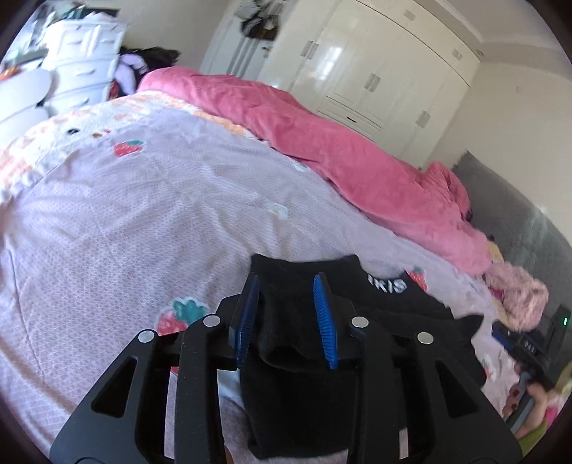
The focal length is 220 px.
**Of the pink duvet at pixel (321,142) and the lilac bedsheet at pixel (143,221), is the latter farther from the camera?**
Nope

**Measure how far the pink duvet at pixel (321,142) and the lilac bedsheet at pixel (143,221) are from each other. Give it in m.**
Around 0.468 m

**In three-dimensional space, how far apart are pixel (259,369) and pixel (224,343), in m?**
Around 0.108 m

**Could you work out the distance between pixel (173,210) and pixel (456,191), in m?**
Around 1.391 m

